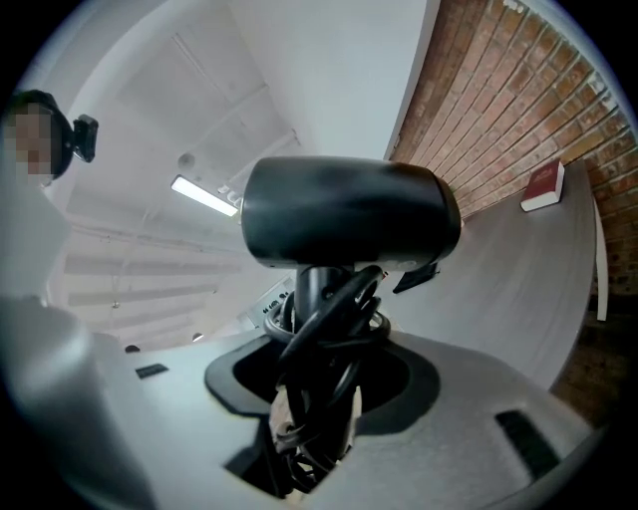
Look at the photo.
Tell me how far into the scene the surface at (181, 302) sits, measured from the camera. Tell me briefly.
Around 13.0 ft.
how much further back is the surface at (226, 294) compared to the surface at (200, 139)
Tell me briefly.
13.2 ft, approximately.
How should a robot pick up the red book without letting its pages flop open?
Grip it firmly across both covers so that it stays closed as it's lifted.
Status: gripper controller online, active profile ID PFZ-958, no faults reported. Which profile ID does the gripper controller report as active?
The active profile ID is PFZ-958.
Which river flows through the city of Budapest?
The Danube
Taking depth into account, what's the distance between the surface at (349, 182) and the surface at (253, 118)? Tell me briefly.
Roughly 7.8 ft in a straight line.
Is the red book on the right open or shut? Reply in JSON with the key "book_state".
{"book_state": "shut"}
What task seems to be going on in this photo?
It's not clear, but the camera seems to be viewing a workspace with a red book on a grey surface, perhaps before handling it.
